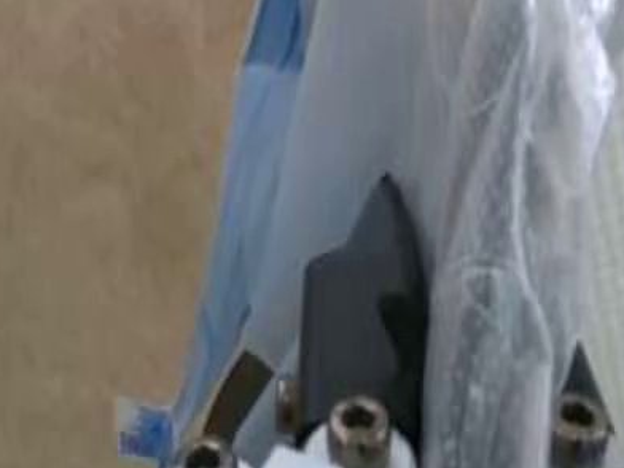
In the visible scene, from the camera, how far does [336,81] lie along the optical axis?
0.139 metres

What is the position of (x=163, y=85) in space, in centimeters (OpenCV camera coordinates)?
(-12.8, -9.7, 68.5)

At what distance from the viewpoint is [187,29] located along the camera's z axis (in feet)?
2.365

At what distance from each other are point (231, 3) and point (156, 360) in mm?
294

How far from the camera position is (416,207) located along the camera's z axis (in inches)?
4.77

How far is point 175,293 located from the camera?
1.989ft

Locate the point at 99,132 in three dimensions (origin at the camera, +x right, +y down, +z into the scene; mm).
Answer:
(-172, -62, 644)

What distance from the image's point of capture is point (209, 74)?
0.707 metres

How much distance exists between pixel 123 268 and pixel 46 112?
12.1cm

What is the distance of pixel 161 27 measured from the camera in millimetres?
713

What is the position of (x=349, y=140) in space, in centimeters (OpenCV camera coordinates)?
(0.7, -1.2, 13.9)

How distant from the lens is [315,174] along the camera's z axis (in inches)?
5.85

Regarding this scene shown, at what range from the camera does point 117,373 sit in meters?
0.565

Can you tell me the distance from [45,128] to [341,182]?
537mm

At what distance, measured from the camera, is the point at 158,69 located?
0.690 metres
